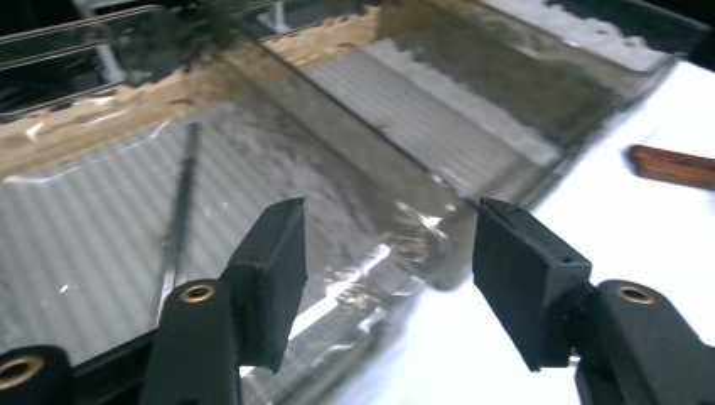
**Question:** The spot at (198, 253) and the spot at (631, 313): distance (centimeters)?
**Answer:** Close to 21.0 centimeters.

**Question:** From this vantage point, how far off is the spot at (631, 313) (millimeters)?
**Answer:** I'd say 61 millimeters.

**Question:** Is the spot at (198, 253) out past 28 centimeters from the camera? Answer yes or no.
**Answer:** no

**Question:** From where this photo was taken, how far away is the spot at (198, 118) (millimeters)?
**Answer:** The spot at (198, 118) sits about 290 millimeters away.

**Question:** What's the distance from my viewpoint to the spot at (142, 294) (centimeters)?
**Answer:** Looks like 19.9 centimeters.

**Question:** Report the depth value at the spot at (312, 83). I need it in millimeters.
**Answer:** Approximately 207 millimeters.

